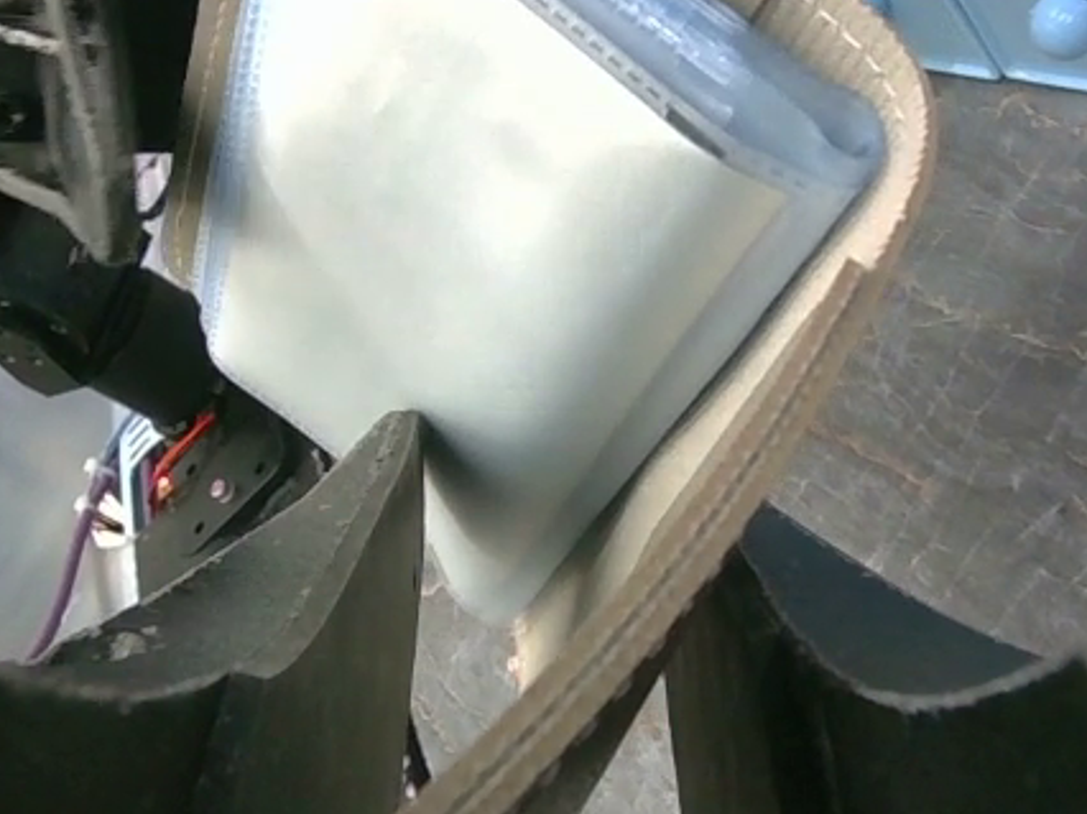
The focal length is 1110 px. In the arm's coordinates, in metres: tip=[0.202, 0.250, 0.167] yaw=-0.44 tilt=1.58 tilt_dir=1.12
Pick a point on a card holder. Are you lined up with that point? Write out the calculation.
Card holder: at (838, 251)
Going straight down, the gripper lands at: (539, 436)
Offset right in the picture ≈ 0.055 m
Offset up in the picture ≈ -0.017 m, ignoring height (the point only appears above the landing spot because of the viewpoint)
Picture right, in the arm's axes = (cos(yaw), sin(yaw)) = (cos(-0.44), sin(-0.44)) = (0.905, -0.426)
Picture up, in the arm's axes = (-sin(yaw), cos(yaw)) = (0.426, 0.905)
Move = offset right × picture right + offset up × picture up = 0.055 × (0.905, -0.426) + (-0.017) × (0.426, 0.905) = (0.043, -0.039) m
Target = tip + move = (0.202, 0.250) + (0.043, -0.039) = (0.245, 0.211) m
Distance to move = √(0.043² + (-0.039)²) = 0.058 m
Lined up (within 0.02 m)? 0.058 ≥ 0.02, so no
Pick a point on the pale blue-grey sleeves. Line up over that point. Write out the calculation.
Pale blue-grey sleeves: at (470, 185)
Going straight down, the gripper lands at: (539, 436)
Offset right in the picture ≈ 0.021 m, ignoring height (the point only appears left of the landing spot because of the viewpoint)
Offset up in the picture ≈ 0.003 m
Picture right, in the arm's axes = (cos(yaw), sin(yaw)) = (cos(-0.44), sin(-0.44)) = (0.905, -0.426)
Picture up, in the arm's axes = (-sin(yaw), cos(yaw)) = (0.426, 0.905)
Move = offset right × picture right + offset up × picture up = 0.021 × (0.905, -0.426) + 0.003 × (0.426, 0.905) = (0.020, -0.006) m
Target = tip + move = (0.202, 0.250) + (0.020, -0.006) = (0.222, 0.244) m
Distance to move = √(0.020² + (-0.006)²) = 0.021 m
Lined up already (within 0.02 m)? 0.021 ≥ 0.02, so no
